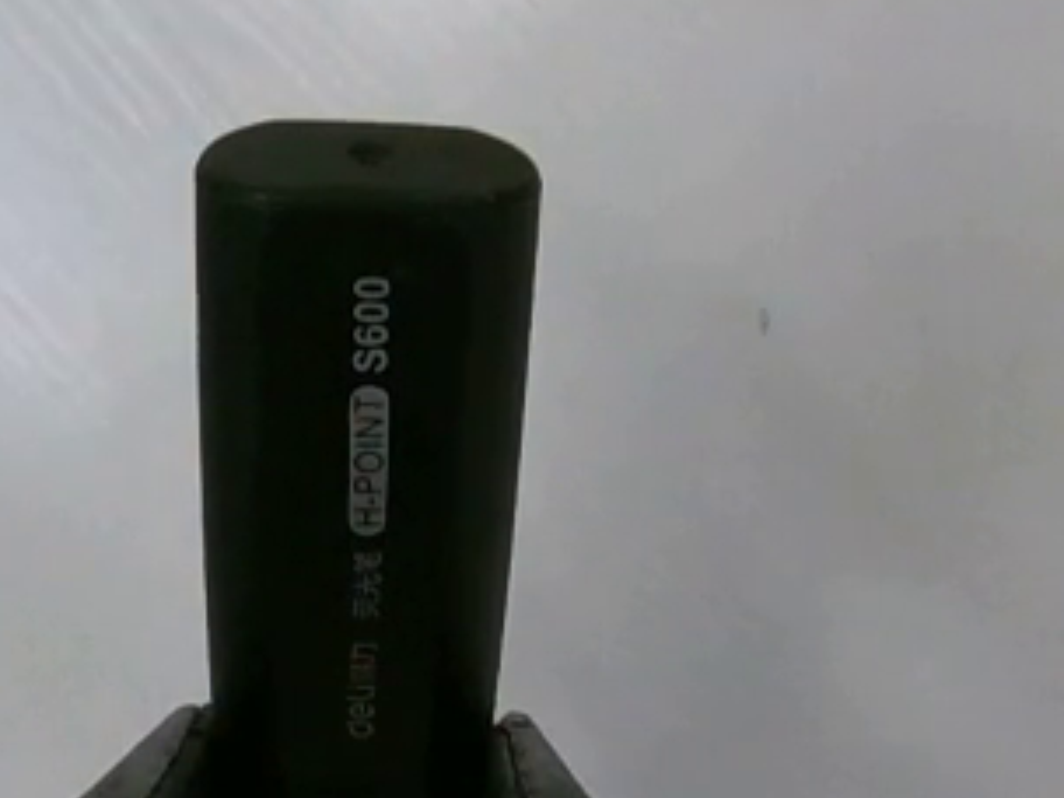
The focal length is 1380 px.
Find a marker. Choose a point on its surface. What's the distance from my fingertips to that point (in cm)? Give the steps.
Where the fingertips would meet: pixel (351, 741), depth ≈ 14.9 cm
Marker: pixel (362, 250), depth ≈ 9.5 cm
Forward = object depth - fingertip depth = 9.5 - 14.9 = -5.4 cm
Right of the fingertips ≈ 0.3 cm
Down from the fingertips ≈ -4.1 cm
Distance = √(forward² + right² + down²) = √((-5.4)² + 0.3² + (-4.1)²) = 6.8 cm
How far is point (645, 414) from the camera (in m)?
0.256
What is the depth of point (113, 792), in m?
0.115
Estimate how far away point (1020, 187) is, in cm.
23.3
